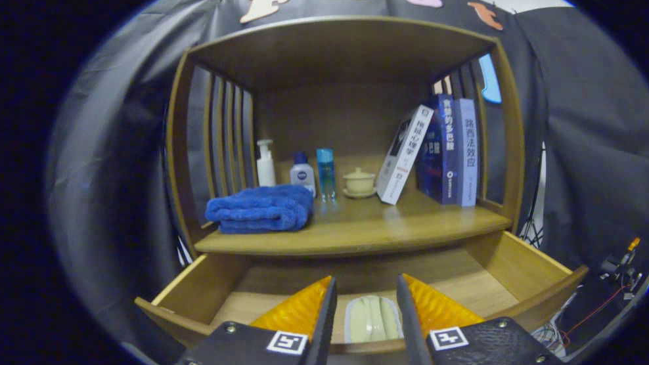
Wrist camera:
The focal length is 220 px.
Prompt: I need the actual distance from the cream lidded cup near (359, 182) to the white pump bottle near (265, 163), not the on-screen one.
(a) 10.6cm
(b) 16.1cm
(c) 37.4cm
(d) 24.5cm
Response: (d)

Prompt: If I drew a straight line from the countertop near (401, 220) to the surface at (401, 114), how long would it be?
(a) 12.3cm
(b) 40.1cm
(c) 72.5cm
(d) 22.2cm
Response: (b)

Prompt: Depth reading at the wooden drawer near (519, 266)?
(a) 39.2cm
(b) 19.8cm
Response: (b)

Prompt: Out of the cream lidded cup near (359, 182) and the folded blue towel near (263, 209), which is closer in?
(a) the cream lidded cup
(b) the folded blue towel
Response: (b)

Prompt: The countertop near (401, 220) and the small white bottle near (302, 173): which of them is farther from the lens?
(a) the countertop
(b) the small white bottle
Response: (b)

